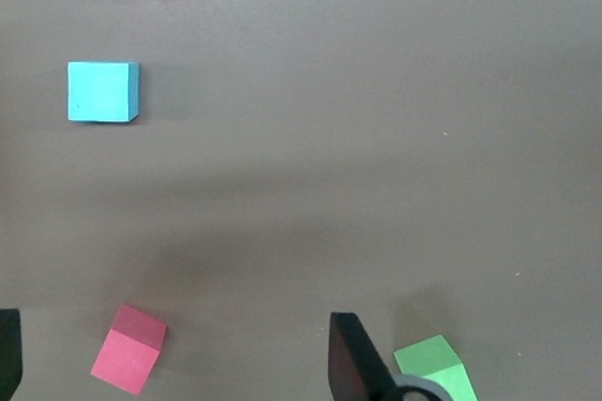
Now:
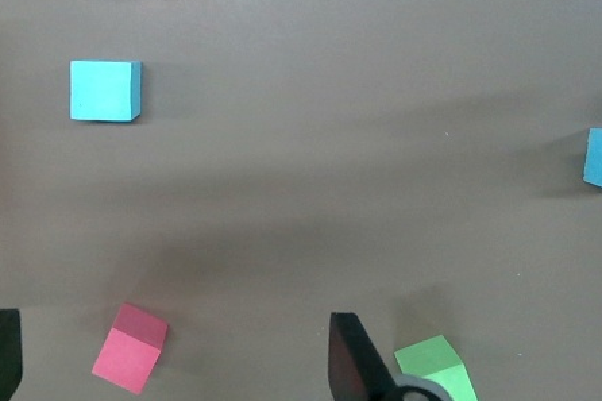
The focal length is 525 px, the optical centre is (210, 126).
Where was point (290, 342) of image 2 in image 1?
[289, 342]
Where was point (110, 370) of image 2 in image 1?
[108, 371]
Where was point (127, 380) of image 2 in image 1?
[126, 381]
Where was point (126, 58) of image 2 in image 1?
[123, 59]
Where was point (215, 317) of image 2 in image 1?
[214, 318]
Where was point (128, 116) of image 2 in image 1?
[126, 117]
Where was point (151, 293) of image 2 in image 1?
[150, 294]
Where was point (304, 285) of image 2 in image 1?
[303, 285]
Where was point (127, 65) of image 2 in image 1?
[124, 66]
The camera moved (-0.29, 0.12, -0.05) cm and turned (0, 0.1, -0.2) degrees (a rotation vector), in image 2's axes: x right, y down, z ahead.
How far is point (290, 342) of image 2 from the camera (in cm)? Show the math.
In image 1: (289, 342)
Lens distortion: small
Corrected for the turn = (289, 342) rotated by (0, -0.1, 0.2) degrees = (287, 342)
Shift in x = 287 - 290 = -3 px, too small to triangulate
Estimated depth ~ 61.6 cm
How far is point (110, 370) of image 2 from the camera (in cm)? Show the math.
In image 1: (108, 371)
Lens distortion: small
Corrected for the turn = (108, 371) rotated by (0, -0.1, 0.2) degrees = (106, 371)
Shift in x = 106 - 110 = -4 px, too small to triangulate
Estimated depth ~ 56.1 cm
